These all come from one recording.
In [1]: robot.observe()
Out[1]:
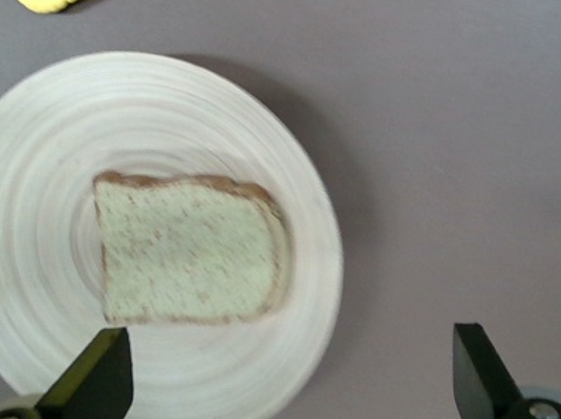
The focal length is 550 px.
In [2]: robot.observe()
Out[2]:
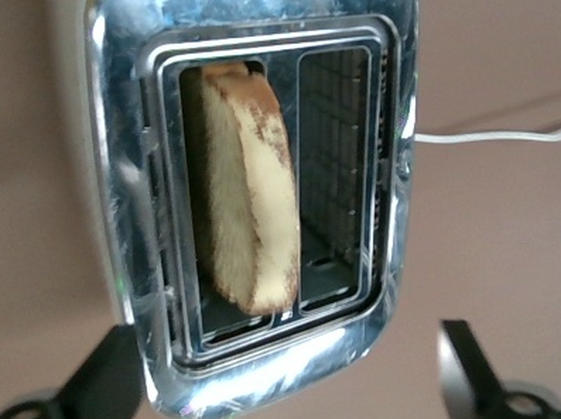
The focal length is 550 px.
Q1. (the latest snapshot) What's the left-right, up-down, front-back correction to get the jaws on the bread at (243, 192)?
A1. left by 2.1 cm / up by 3.3 cm / forward by 4.7 cm

